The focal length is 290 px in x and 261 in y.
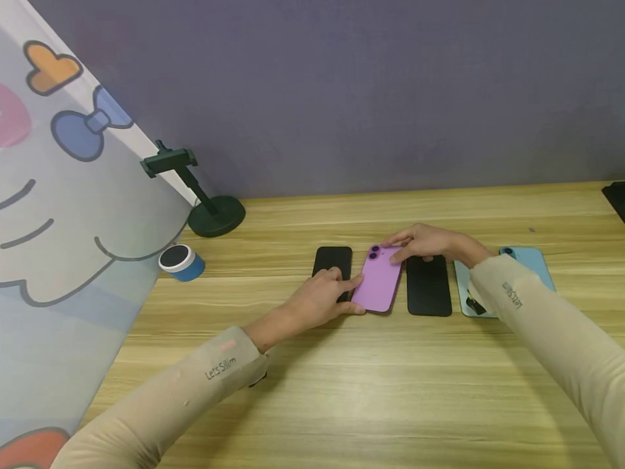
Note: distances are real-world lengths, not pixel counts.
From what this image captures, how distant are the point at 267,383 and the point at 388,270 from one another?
0.275 meters

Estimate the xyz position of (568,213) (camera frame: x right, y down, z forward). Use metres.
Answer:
(0.498, -0.044, 0.517)

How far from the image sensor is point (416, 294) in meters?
0.489

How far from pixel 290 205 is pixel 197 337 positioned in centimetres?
34.2

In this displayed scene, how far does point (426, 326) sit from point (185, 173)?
539mm

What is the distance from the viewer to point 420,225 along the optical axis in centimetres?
48.7

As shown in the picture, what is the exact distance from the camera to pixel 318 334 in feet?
1.572

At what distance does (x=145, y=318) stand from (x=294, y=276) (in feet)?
0.922

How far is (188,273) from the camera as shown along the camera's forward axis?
0.603m

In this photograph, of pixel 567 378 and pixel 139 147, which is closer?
pixel 567 378

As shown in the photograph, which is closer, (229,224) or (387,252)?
(387,252)

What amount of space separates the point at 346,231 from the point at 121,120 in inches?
17.85

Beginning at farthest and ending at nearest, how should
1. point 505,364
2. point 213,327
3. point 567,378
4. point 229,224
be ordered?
point 229,224, point 213,327, point 505,364, point 567,378

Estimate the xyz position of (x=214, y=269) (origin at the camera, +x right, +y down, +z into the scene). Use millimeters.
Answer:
(-195, 78, 620)

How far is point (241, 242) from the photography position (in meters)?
0.657

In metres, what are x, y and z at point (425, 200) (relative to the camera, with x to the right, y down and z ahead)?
(0.244, -0.080, 0.608)

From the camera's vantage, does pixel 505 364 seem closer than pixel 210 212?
Yes

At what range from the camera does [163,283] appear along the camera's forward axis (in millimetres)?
615

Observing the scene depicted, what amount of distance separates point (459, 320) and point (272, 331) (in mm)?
291

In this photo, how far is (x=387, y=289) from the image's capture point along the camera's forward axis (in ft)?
1.596

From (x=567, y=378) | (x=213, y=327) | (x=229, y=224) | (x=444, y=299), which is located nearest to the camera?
(x=567, y=378)

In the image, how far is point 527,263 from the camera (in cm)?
47.2

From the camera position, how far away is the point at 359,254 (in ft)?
1.855
